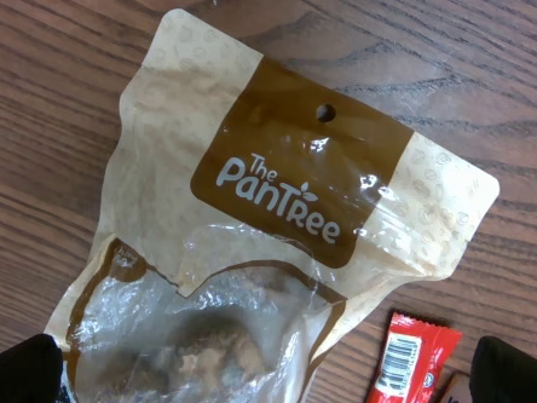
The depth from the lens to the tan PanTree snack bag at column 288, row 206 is 6.0in.
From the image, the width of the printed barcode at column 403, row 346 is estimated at 0.6in.
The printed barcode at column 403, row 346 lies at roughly 7.4in from the camera.
